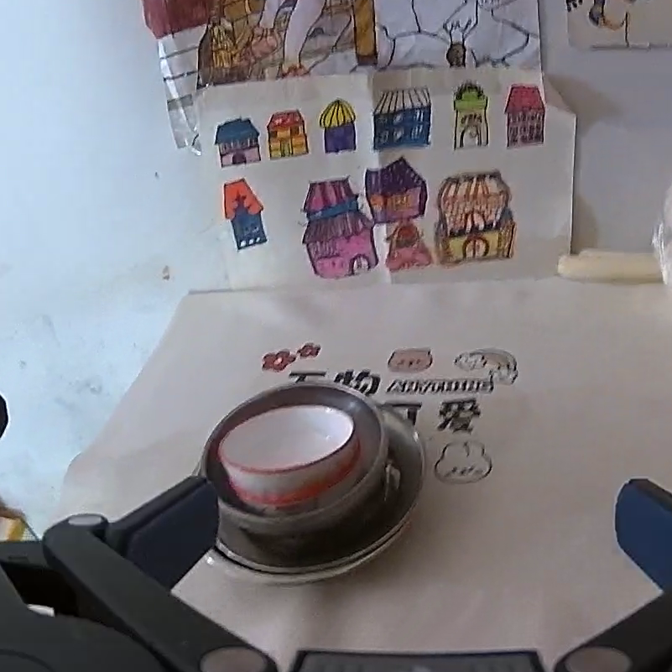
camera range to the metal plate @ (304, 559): 36 cm
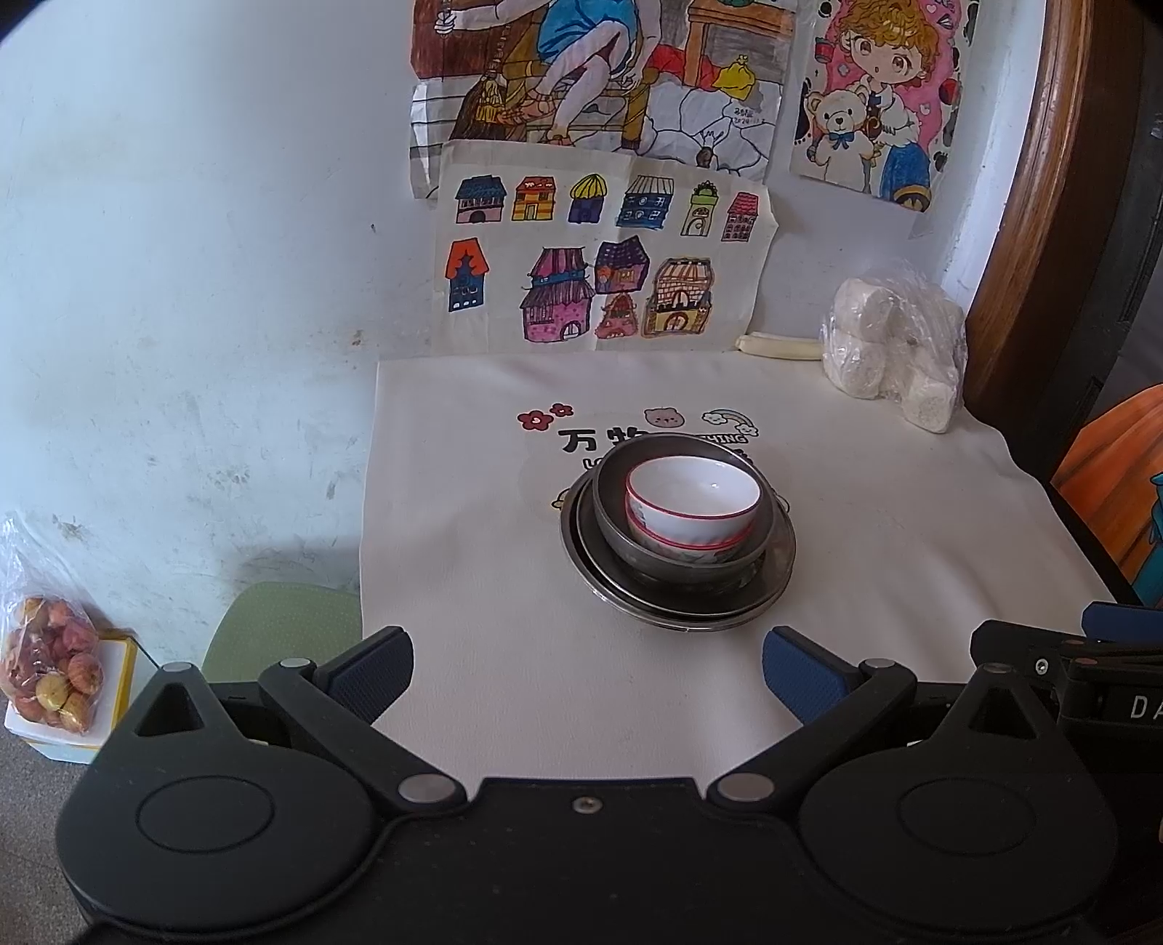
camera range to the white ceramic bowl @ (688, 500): 35 cm
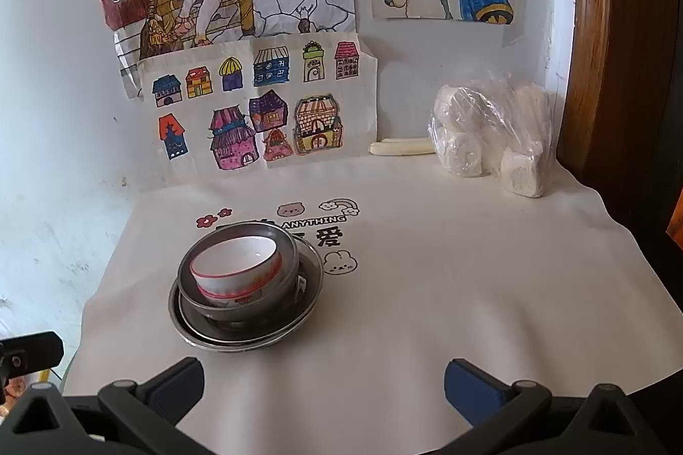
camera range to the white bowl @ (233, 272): 36 cm
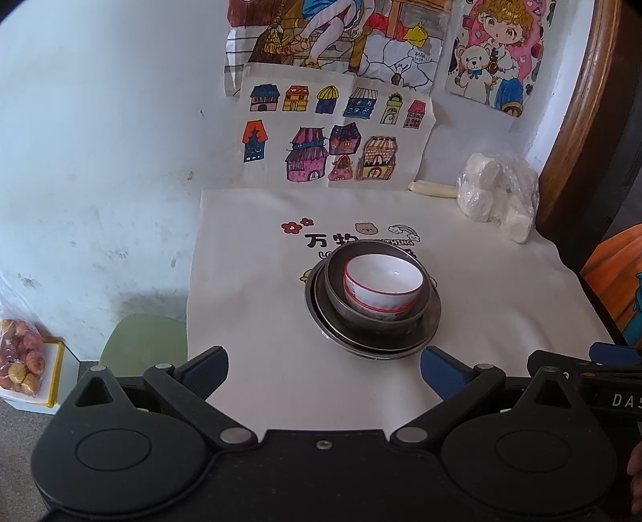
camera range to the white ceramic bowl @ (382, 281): 33 cm
